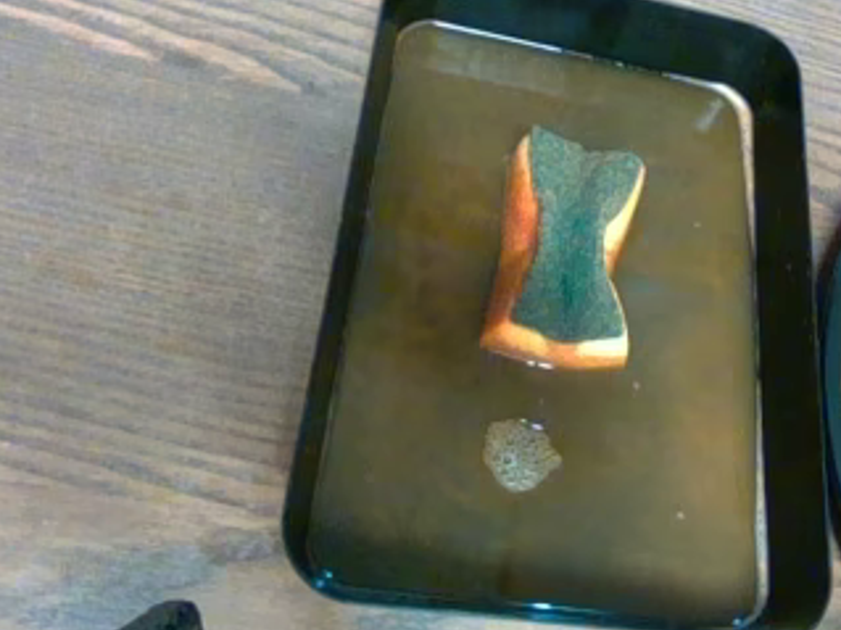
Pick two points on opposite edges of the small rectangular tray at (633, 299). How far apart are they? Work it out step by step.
Real size ≈ 19.0 cm
Opposite edges: (333, 268), (813, 318)
Size in pixels = √((813 − 333)² + (318 − 268)²) = 483 px
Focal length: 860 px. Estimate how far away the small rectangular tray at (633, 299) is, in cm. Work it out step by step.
Distance = focal length × real size ÷ size in pixels = 860 × 19.0 ÷ 483 = 33.8 cm
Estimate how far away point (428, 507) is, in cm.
30.8
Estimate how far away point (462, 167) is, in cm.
36.5
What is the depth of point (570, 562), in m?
0.313
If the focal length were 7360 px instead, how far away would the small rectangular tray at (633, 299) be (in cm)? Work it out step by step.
Distance = focal length × real size ÷ size in pixels = 7360 × 19.0 ÷ 483 = 289.5 cm
